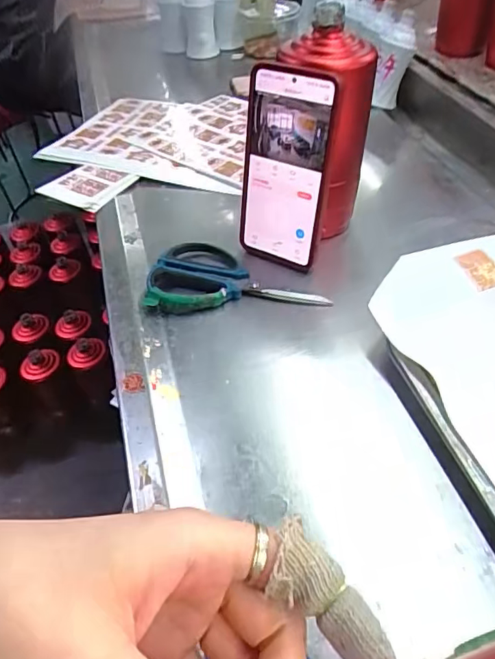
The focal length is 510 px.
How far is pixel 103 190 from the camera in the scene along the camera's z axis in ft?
1.960

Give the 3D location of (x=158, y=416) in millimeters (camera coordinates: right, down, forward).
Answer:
(-65, 63, 375)

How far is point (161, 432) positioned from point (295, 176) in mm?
246

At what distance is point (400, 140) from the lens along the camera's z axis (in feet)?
2.383

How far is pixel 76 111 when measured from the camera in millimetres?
1505

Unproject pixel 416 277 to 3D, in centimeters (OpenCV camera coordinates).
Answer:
(13.7, -4.2, 41.7)

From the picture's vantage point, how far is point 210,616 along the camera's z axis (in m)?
0.192

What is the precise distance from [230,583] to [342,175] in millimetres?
388

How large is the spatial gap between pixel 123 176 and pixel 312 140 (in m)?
0.283

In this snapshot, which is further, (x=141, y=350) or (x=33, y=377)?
(x=33, y=377)

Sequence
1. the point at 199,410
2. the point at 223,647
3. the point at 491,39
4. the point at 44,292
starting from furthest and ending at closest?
the point at 44,292 > the point at 491,39 > the point at 199,410 > the point at 223,647

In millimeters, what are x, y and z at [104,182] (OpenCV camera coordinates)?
(-170, -175, 613)

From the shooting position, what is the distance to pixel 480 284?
420mm

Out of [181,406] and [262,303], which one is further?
[262,303]

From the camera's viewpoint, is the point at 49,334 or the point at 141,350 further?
the point at 49,334

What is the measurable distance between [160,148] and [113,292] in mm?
278

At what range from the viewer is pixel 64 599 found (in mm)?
153

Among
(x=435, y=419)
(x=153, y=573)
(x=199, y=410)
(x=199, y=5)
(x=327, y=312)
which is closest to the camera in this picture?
(x=153, y=573)

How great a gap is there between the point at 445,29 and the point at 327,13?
0.484m

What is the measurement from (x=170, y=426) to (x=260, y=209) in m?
0.226

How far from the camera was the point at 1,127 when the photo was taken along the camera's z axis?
1.454 metres

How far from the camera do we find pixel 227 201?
586 mm

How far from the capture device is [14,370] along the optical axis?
104.4cm
